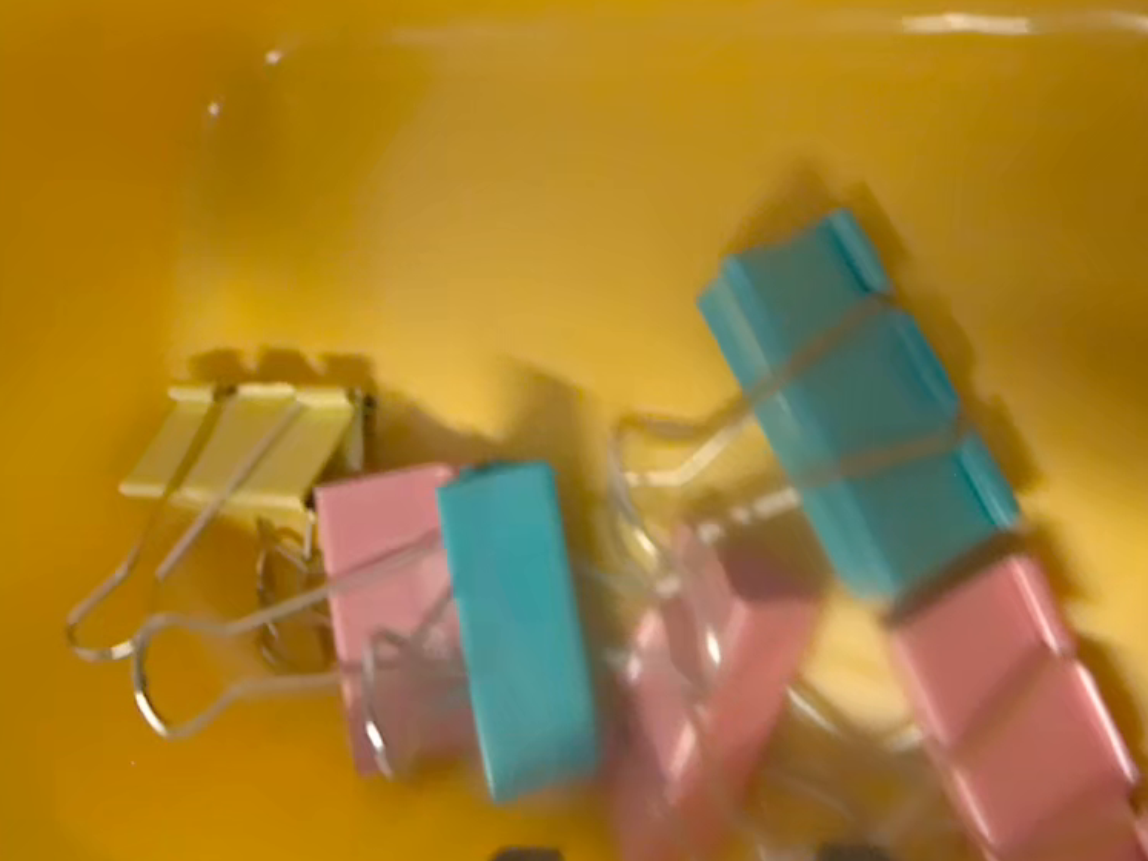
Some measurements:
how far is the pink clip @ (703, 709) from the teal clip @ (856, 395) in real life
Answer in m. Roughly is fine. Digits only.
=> 0.05
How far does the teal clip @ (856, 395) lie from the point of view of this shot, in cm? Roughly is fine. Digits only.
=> 16
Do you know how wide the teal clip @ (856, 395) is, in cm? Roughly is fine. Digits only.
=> 3
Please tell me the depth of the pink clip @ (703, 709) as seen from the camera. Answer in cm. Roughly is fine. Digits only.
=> 17
